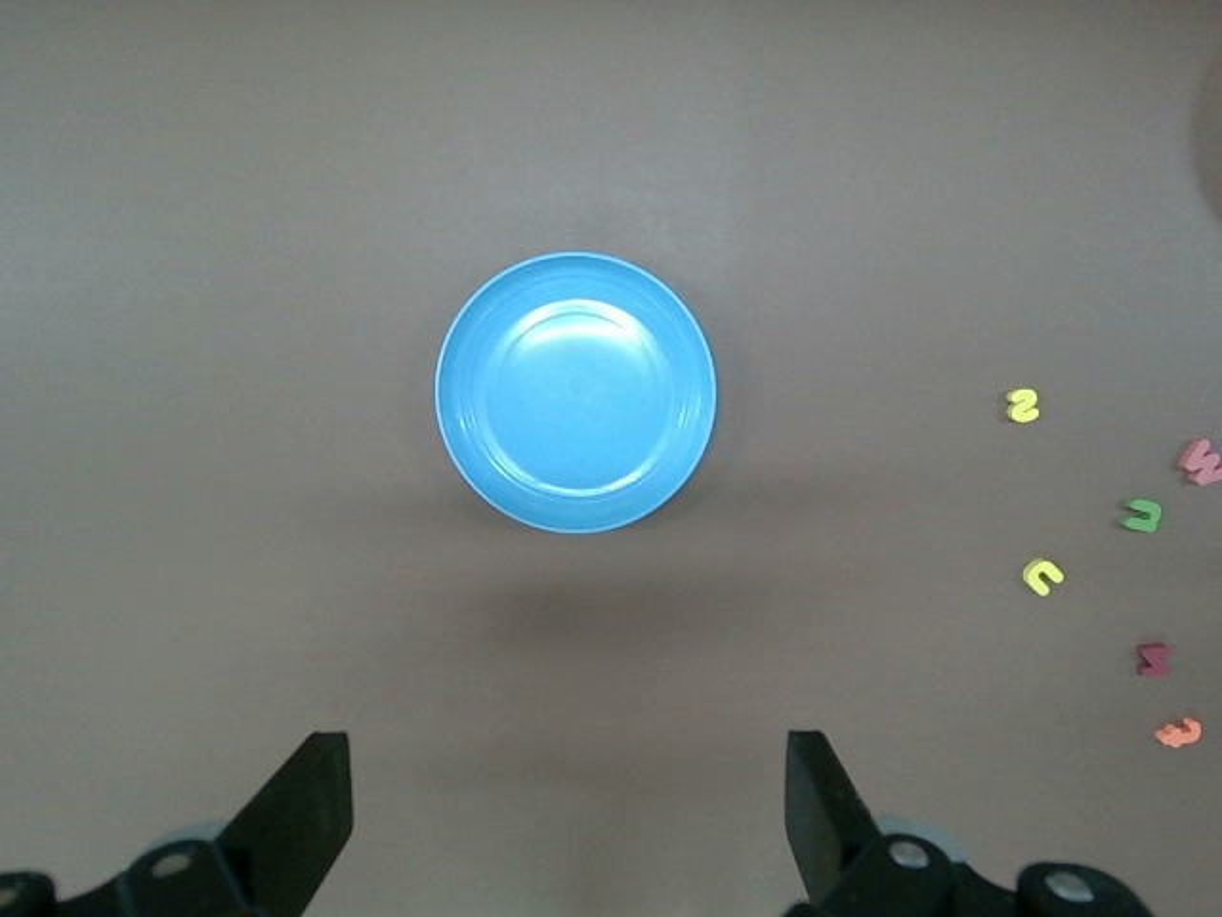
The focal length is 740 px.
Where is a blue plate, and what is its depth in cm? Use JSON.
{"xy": [575, 367], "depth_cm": 53.4}
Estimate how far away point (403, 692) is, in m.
0.579
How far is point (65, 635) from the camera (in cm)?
57.0
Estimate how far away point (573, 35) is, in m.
0.502
